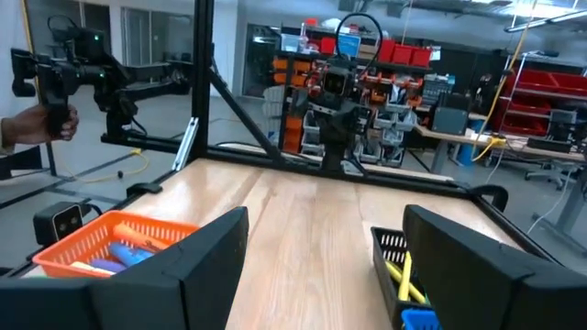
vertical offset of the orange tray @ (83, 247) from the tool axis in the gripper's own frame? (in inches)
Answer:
Shift 5.8 in down.
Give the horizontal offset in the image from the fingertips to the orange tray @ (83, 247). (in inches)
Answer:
My estimate is 10.0 in left.
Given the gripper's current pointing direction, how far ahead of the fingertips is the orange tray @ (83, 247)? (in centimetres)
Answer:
18.5 cm or so.
